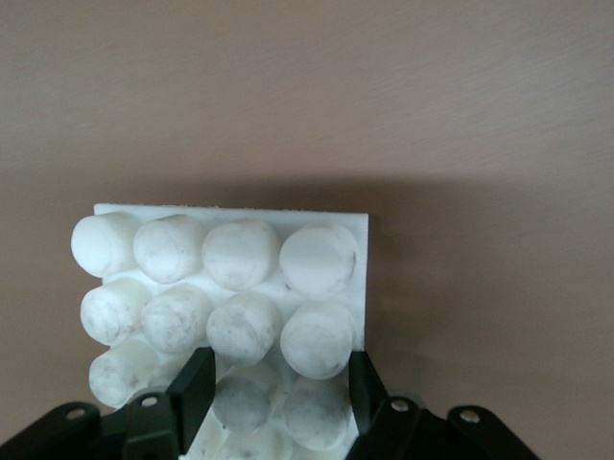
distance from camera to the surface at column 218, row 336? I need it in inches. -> Roughly 5.2 inches from the viewpoint.
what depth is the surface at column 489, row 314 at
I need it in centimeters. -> Maybe 14.1 centimeters.
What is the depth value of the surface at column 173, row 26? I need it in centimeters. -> Its depth is about 15.3 centimeters.
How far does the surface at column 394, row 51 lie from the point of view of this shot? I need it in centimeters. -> 13.3 centimeters from the camera.
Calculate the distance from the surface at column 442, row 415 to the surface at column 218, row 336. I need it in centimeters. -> About 9.9 centimeters, straight-line.
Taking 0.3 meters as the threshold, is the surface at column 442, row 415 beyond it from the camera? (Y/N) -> N
